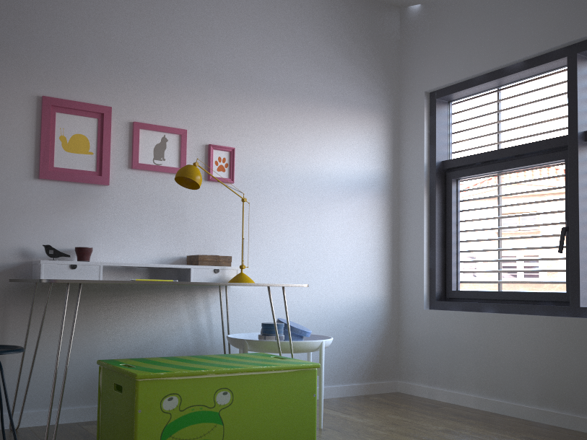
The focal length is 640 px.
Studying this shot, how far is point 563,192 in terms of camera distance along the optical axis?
3.82 m

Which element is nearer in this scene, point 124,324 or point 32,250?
point 32,250

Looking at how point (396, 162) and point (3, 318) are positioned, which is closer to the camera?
point (3, 318)

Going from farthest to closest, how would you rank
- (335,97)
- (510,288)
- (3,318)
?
1. (335,97)
2. (510,288)
3. (3,318)

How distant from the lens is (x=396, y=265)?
466cm

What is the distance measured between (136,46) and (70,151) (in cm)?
74

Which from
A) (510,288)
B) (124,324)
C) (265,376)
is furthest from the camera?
(510,288)

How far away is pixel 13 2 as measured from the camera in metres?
3.32

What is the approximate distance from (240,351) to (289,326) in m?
0.38

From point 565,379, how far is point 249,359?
185 centimetres

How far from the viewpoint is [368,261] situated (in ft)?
14.8

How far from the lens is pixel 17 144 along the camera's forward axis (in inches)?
129

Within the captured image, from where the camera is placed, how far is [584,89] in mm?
3698

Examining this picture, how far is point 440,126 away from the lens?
15.0 ft

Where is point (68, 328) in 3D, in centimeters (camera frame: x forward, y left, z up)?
(334, 119, -58)

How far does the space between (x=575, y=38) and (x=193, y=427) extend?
115 inches

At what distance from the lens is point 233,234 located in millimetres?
3935

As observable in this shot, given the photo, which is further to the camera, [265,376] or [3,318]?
[3,318]

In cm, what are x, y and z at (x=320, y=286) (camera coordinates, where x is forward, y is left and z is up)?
(427, -18, -44)

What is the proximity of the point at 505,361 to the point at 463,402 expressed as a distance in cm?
43

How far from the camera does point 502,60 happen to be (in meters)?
4.04

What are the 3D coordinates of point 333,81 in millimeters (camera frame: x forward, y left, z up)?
(4462, -271, 950)

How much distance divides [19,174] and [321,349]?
182cm
